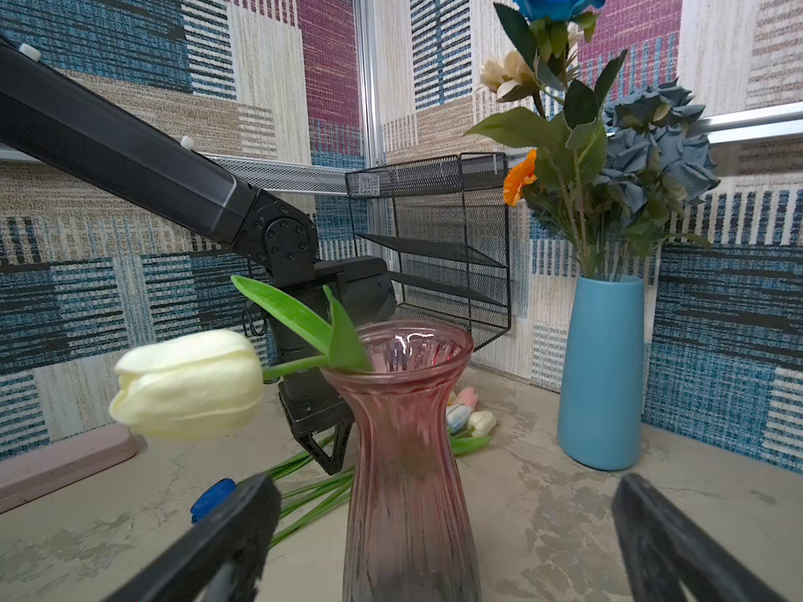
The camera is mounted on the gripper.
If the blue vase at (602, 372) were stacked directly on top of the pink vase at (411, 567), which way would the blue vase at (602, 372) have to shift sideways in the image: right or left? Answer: Left
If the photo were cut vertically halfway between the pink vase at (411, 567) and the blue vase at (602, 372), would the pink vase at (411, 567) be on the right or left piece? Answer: Left
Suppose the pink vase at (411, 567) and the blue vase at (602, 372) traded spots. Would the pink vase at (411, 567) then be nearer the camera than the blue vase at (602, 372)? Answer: No
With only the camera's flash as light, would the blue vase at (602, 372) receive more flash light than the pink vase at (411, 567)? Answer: No
